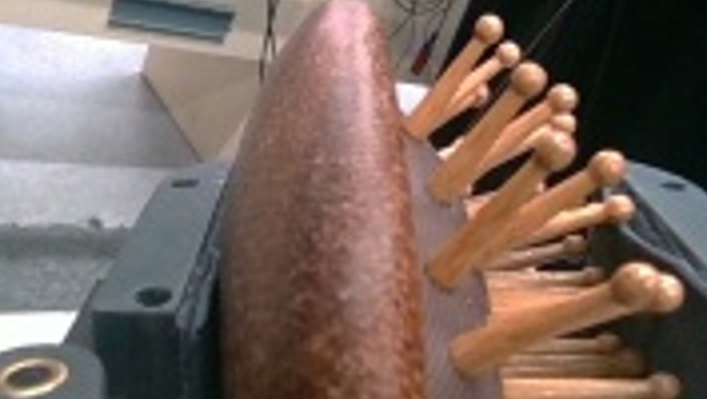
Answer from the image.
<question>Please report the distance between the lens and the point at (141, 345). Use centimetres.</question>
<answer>7.8 cm</answer>
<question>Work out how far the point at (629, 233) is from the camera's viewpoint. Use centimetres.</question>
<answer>10.0 cm</answer>
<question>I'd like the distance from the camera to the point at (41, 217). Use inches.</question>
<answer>57.2 in</answer>
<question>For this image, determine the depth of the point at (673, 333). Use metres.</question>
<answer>0.090 m</answer>
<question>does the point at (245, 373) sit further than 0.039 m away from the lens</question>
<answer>yes</answer>
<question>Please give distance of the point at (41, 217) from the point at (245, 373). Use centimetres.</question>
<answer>147.0 cm</answer>
